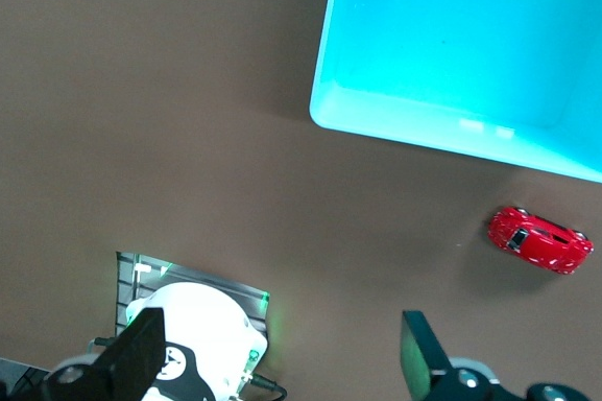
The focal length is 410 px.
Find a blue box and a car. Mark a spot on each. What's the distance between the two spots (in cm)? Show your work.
Blue box: pixel (481, 39), depth ≈ 36.0 cm
Car: pixel (546, 243), depth ≈ 39.9 cm
Gap in the image plane ≈ 20.7 cm
Depth gap = 39.9 − 36.0 = 3.9 cm
Straight-line distance = √(gap in the image plane² + depth gap²) = √(20.7² + 3.9²) = 21.1 cm
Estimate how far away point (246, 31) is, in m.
0.38
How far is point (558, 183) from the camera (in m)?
0.41
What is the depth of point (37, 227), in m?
0.50
